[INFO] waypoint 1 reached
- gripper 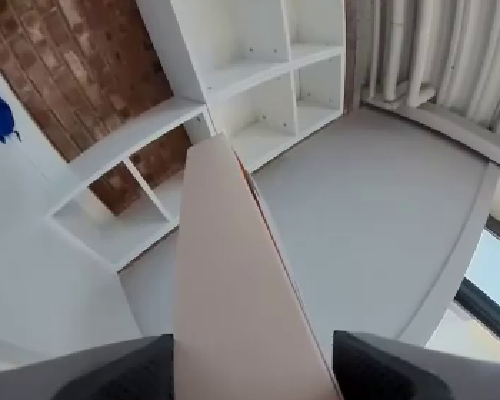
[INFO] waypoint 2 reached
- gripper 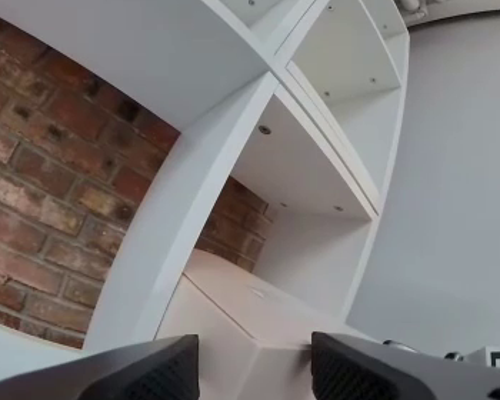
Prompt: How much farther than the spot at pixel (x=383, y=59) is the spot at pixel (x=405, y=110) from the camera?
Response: 0.392 metres

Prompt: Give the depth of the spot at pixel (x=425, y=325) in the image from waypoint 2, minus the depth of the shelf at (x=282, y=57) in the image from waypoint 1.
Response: -0.271 metres

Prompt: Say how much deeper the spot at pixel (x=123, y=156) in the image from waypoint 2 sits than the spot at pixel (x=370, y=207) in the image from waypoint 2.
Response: 0.074 metres

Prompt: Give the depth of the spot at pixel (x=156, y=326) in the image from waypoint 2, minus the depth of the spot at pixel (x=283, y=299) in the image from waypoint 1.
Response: 0.042 metres

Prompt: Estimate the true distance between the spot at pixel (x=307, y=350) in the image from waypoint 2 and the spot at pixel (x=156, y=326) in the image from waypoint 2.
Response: 0.100 metres

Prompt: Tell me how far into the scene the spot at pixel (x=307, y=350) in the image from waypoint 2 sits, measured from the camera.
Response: 0.087 metres

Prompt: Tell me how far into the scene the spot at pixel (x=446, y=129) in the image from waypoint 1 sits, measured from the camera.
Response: 1.143 metres

